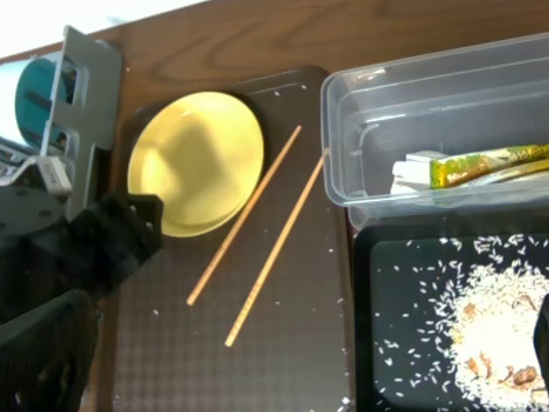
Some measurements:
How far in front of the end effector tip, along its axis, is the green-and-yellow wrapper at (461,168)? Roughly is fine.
around 32 cm
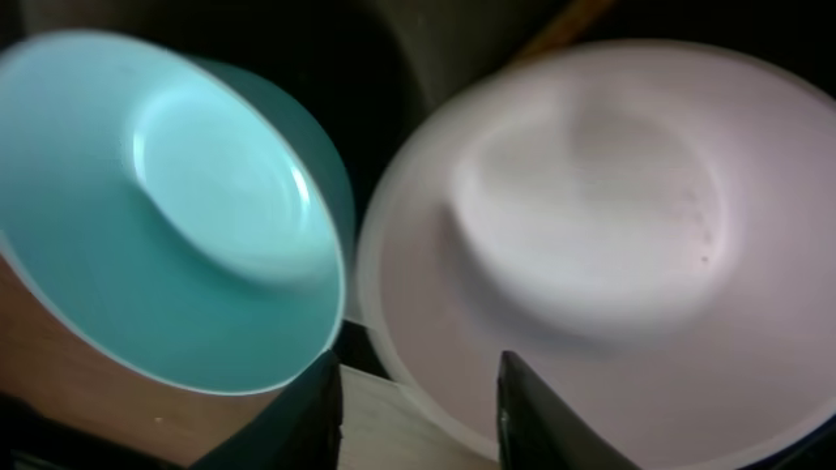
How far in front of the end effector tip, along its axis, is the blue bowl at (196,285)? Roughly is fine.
around 8 cm
